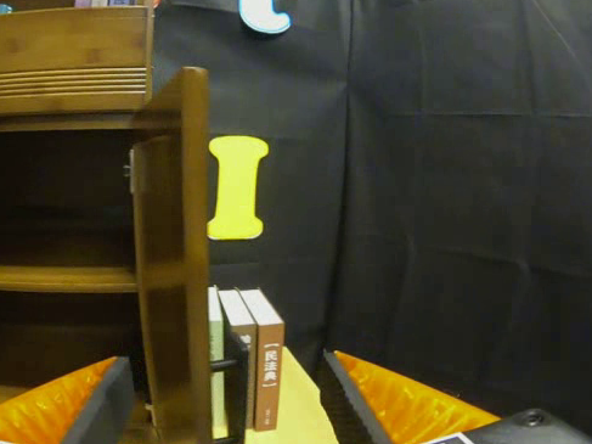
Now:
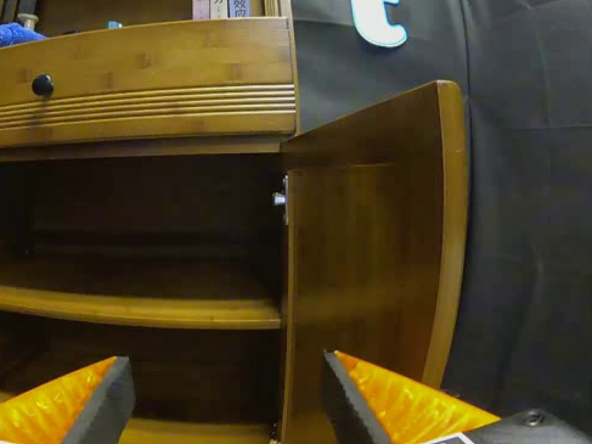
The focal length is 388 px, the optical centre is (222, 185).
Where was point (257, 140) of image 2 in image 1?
[110, 117]
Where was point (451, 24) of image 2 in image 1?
[338, 15]
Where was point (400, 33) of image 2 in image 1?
[284, 21]
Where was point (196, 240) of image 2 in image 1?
[70, 214]
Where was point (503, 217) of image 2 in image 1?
[376, 197]
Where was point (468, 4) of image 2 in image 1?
out of view
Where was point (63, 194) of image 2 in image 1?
out of view
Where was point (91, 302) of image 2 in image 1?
out of view
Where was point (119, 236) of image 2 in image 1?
out of view
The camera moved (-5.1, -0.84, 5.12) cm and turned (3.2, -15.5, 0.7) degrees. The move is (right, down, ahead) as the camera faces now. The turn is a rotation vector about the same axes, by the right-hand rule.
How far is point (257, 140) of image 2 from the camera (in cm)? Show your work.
In image 1: (110, 117)
Lens distortion: too large to triangulate
Depth by eye ≈ 41.8 cm
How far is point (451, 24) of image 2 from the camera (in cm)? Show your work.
In image 1: (338, 15)
Lens distortion: too large to triangulate
Depth by eye ≈ 98.7 cm
